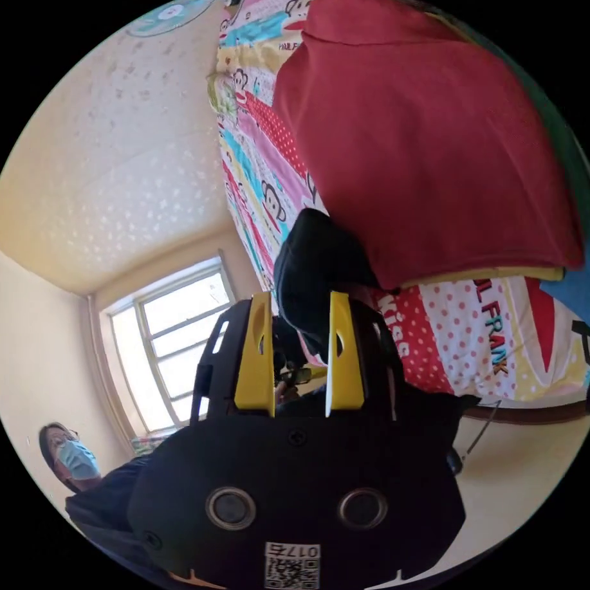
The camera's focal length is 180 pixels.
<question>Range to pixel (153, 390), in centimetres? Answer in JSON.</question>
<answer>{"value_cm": 168.4}</answer>
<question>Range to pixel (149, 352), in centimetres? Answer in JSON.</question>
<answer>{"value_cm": 174.0}</answer>
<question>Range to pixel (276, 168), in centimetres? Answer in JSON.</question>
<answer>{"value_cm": 41.5}</answer>
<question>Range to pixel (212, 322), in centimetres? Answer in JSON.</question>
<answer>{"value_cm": 195.4}</answer>
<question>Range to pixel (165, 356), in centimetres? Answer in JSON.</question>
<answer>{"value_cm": 178.0}</answer>
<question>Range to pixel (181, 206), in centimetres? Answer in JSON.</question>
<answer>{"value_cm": 133.1}</answer>
